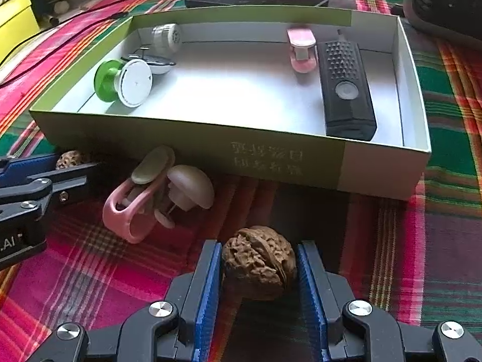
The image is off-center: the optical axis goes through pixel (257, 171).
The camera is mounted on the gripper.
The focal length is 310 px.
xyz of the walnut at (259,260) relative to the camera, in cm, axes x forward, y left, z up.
(10.9, -0.1, -3.2)
